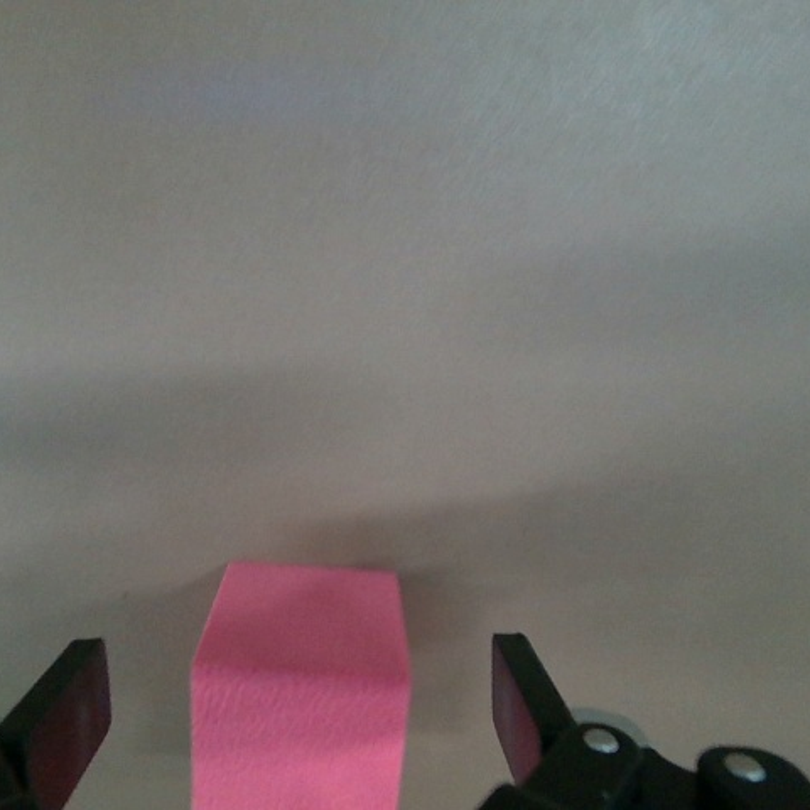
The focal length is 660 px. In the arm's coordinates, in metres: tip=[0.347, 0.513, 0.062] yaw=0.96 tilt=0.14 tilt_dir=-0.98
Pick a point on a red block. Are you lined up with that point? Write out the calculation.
Red block: at (302, 684)
Spot straight below the gripper: (321, 535)
Gap right in the picture ≈ 0.000 m
Gap up in the picture ≈ -0.010 m
Picture right, in the arm's axes = (cos(yaw), sin(yaw)) = (cos(0.96), sin(0.96)) = (0.574, 0.819)
Picture up, in the arm's axes = (-sin(yaw), cos(yaw)) = (-0.819, 0.574)
Move = gap right × picture right + gap up × picture up = 0.000 × (0.574, 0.819) + (-0.010) × (-0.819, 0.574) = (0.008, -0.006) m
Goal = tip + move = (0.347, 0.513) + (0.008, -0.006) = (0.355, 0.507) m
Distance to move = √(0.008² + (-0.006)²) = 0.010 m
Lined up (within 0.02 m)? 0.010 < 0.02, so yes
